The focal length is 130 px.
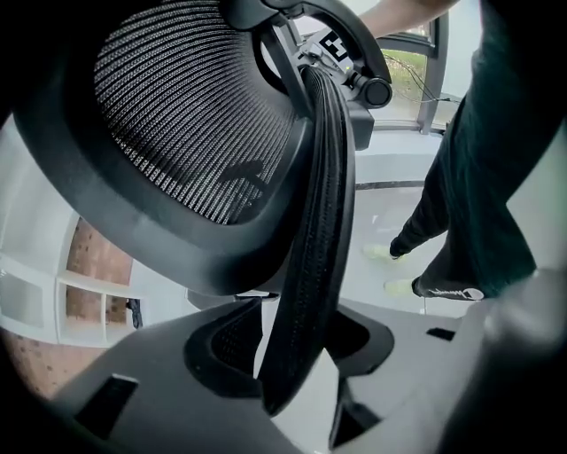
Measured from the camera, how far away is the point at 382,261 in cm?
88.9

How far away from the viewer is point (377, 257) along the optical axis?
91.1 cm

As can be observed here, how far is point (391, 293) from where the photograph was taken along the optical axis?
767 millimetres
